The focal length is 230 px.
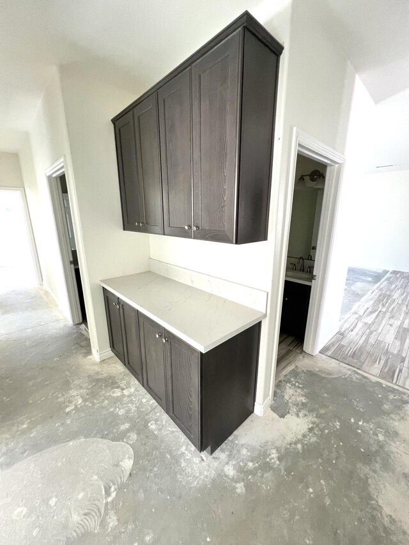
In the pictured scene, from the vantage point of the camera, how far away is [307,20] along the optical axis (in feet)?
4.17

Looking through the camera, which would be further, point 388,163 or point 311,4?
point 388,163

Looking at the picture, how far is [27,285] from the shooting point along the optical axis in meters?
4.94

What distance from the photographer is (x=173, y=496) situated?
1305 millimetres

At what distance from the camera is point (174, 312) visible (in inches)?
63.4

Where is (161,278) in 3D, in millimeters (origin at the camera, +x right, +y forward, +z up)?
(-457, 2424, -61)

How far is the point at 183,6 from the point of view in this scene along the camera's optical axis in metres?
1.29

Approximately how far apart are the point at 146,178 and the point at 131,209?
1.36 feet

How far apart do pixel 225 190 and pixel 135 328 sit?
1.30 metres

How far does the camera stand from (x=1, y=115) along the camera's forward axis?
2.72m

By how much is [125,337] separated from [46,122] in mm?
2372

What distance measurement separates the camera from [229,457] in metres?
1.51

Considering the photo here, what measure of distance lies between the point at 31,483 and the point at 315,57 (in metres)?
3.09

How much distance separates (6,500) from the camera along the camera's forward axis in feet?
4.22

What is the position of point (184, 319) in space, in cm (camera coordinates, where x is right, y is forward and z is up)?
(-13, 150, -31)

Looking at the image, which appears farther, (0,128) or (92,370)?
(0,128)

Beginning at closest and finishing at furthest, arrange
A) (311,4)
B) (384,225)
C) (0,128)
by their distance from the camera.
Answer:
1. (311,4)
2. (0,128)
3. (384,225)

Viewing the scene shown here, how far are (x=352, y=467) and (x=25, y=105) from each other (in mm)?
4330

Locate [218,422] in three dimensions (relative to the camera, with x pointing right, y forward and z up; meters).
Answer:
(0.09, 1.50, -0.98)

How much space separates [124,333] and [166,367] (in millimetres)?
692

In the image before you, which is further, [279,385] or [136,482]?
[279,385]

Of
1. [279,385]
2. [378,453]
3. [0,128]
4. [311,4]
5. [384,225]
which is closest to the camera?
[311,4]

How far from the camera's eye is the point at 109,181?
87.4 inches
